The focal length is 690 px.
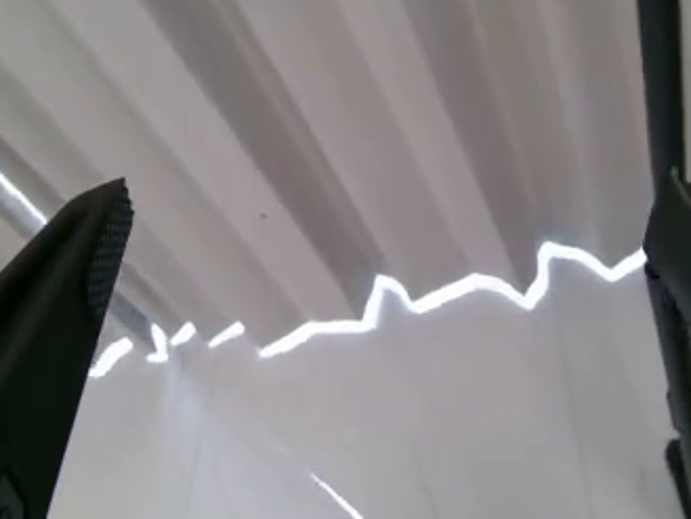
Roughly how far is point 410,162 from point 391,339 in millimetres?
398

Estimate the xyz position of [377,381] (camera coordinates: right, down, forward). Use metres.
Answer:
(0.058, 0.232, 1.325)

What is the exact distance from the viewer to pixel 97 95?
3.367 ft

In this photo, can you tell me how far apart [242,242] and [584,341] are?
25.31 inches

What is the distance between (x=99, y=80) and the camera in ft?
3.279

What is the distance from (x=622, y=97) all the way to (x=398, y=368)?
2.071 ft

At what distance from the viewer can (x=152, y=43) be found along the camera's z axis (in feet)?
3.089

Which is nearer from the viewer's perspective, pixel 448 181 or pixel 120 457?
pixel 448 181

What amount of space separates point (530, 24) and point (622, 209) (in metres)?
0.425

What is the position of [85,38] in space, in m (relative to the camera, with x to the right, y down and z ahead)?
(-0.367, -0.310, 0.936)

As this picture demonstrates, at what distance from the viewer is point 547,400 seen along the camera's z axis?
118.4cm

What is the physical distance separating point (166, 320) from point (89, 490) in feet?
1.242

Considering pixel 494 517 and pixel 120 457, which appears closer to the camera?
pixel 494 517

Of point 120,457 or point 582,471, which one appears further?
point 120,457

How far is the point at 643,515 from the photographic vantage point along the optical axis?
102.7 cm

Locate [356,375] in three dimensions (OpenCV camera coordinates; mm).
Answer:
(19, 225, 1352)

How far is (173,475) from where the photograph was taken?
1.370 metres

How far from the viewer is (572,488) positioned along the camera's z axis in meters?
1.086

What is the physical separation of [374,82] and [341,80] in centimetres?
5.0

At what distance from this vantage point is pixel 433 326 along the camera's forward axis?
4.427ft

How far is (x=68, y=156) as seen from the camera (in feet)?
3.738
